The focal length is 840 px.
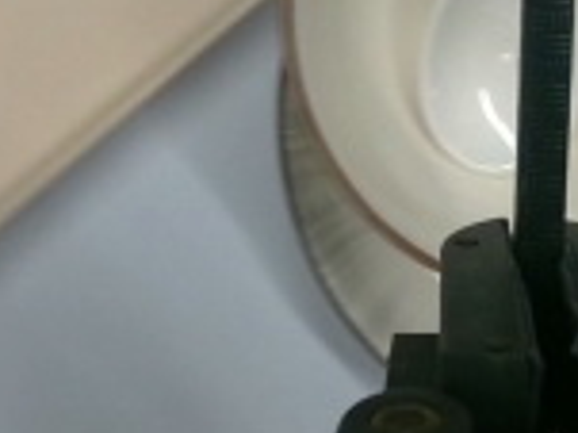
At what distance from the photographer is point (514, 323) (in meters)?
0.08

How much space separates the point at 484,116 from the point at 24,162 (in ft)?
0.41

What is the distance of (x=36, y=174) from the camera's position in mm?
243

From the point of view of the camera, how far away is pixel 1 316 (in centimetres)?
25.5

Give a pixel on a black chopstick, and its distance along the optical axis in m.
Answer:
[545,13], 0.083 m

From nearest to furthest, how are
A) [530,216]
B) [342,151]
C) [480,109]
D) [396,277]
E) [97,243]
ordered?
[530,216] → [342,151] → [480,109] → [396,277] → [97,243]

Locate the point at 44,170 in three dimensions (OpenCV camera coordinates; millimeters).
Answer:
(-64, -12, 242)

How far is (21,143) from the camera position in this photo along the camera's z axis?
0.24 m

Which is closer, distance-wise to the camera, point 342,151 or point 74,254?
point 342,151

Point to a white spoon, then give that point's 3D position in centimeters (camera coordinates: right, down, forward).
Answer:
[476, 70], at (4.7, -3.7, 20.5)

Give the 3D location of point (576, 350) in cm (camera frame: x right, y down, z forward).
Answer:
(2.8, 1.3, 7.8)

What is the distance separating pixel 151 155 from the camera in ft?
0.81

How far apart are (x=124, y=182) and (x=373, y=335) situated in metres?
0.08

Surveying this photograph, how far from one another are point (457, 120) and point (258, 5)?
6.6 cm

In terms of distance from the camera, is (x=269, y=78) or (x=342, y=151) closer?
(x=342, y=151)

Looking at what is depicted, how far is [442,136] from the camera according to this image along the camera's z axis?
0.21 meters

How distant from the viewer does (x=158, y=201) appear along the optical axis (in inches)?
9.74

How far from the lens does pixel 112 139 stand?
0.25 m

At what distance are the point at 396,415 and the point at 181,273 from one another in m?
0.18
